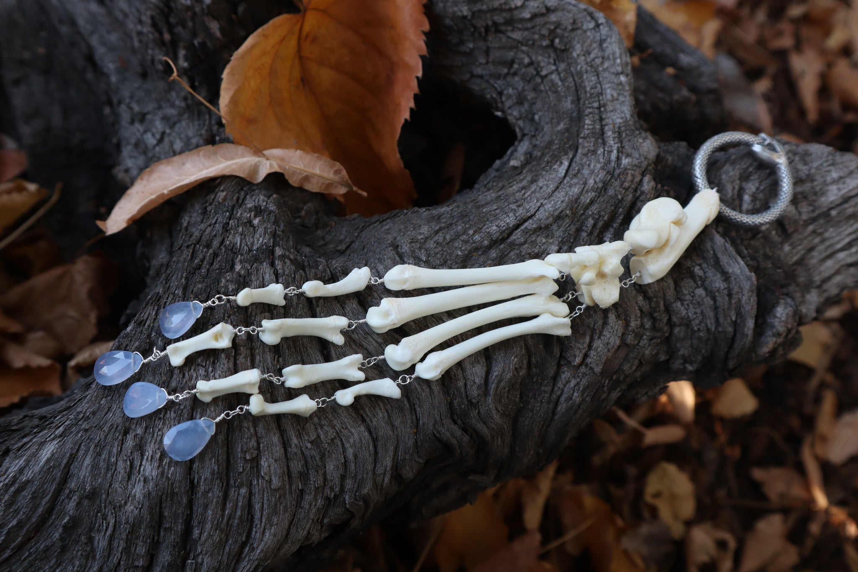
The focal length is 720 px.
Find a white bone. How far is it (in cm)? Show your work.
Location: (450, 300)
Opposite edges: (366, 317), (553, 281)
Size in pixels = √((553 − 366)² + (317 − 281)²) = 190 px
True size ≈ 5.5 cm
Depth = focal length × true size / size in pixels = 720 × 5.5 / 190 = 20.8 cm
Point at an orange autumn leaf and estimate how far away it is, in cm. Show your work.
Location: (220, 166)
Opposite edges: (96, 223), (335, 161)
Size in pixels = √((335 − 96)² + (223 − 161)²) = 247 px
True size ≈ 7.5 cm
Depth = focal length × true size / size in pixels = 720 × 7.5 / 247 = 21.9 cm
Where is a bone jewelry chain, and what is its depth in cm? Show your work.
Location: (393, 312)
Opposite edges: (125, 405), (789, 194)
Size in pixels = √((789 − 125)² + (405 − 194)²) = 697 px
True size ≈ 20.1 cm
Depth = focal length × true size / size in pixels = 720 × 20.1 / 697 = 20.8 cm
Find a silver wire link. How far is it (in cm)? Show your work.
Location: (765, 157)
Opposite edges: (706, 141), (789, 204)
Size in pixels = √((789 − 706)² + (204 − 141)²) = 104 px
True size ≈ 3.3 cm
Depth = focal length × true size / size in pixels = 720 × 3.3 / 104 = 22.8 cm
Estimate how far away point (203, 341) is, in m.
0.19
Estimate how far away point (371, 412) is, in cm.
19.9
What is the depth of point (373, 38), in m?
0.24
